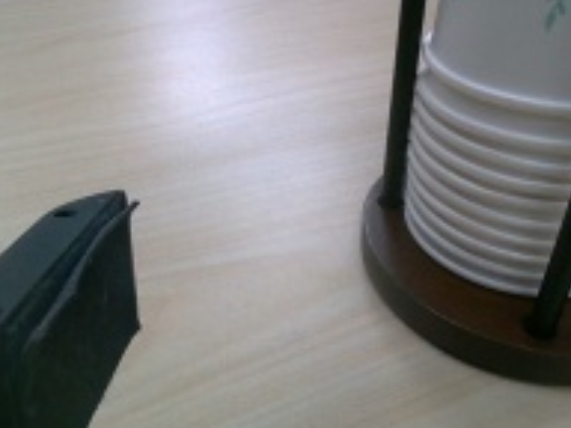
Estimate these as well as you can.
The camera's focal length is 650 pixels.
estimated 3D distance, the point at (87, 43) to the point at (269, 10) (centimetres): 11
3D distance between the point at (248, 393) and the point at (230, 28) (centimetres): 27
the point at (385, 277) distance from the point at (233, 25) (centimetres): 25
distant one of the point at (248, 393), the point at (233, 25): point at (233, 25)
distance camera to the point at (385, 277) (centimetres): 18
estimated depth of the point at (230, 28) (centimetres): 38
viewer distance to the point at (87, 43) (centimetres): 36
